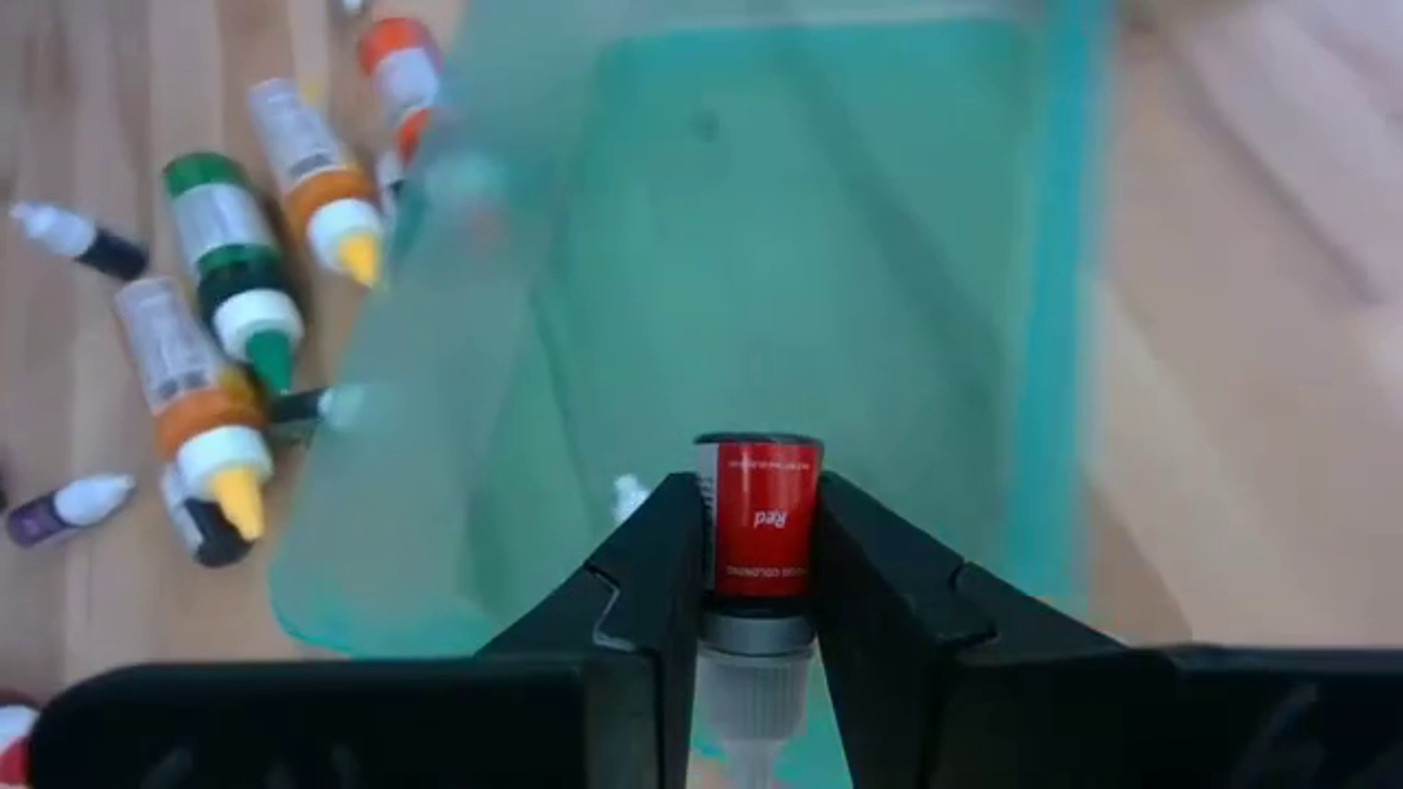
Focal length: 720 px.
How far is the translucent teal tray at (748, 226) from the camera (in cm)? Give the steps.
Actual span ≈ 26.1 cm
Edge pixels: (358, 327), (1079, 327)
Span in the image = 1079 - 358 = 721 px
Depth = focal length * actual span / span in the image = 720 * 26.1 / 721 = 26.1 cm
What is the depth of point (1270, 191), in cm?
20.8
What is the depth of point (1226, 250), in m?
0.207
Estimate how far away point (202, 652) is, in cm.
25.8
